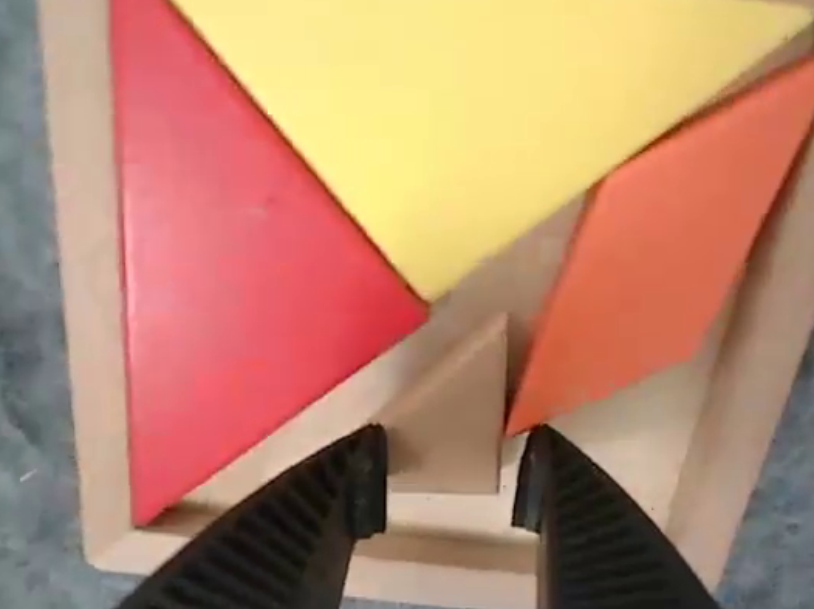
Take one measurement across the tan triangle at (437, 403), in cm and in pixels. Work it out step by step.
Real size ≈ 2.0 cm
Endpoints: (394, 401), (504, 407)
Size in pixels = √((504 − 394)² + (407 − 401)²) = 110 px
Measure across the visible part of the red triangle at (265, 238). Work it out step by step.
Real size ≈ 3.8 cm
Endpoints: (121, 245), (363, 234)
Size in pixels = √((363 − 121)² + (245 − 234)²) = 242 px
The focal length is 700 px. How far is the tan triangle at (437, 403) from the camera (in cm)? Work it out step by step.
Distance = focal length × real size / size in pixels = 700 × 2.0 / 110 = 12.7 cm
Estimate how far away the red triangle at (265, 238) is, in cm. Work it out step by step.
Distance = focal length × real size / size in pixels = 700 × 3.8 / 242 = 11.0 cm
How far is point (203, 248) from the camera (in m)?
0.109
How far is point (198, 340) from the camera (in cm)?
11.5
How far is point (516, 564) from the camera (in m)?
0.138
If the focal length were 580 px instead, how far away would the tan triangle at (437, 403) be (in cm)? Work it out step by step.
Distance = focal length × real size / size in pixels = 580 × 2.0 / 110 = 10.5 cm
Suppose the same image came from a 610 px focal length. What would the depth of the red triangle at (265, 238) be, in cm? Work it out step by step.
Distance = focal length × real size / size in pixels = 610 × 3.8 / 242 = 9.6 cm
